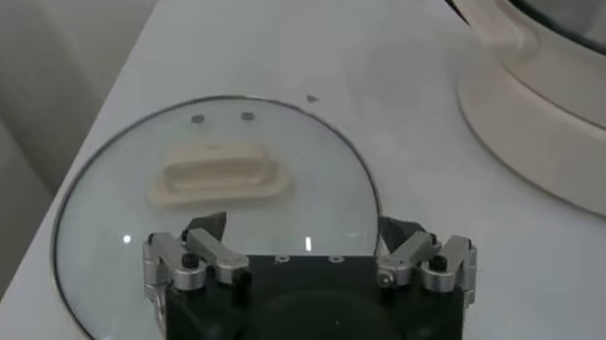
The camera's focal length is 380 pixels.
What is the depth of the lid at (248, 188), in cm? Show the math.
True span ≈ 28.6 cm
Edge pixels: (53, 264), (354, 148)
Apparent span = √((354 - 53)² + (264 - 148)²) = 323 px
Distance = focal length × true span / apparent span = 380 × 28.6 / 323 = 33.6 cm
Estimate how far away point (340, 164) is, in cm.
37.3
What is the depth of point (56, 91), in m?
0.76
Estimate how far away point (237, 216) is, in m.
0.33
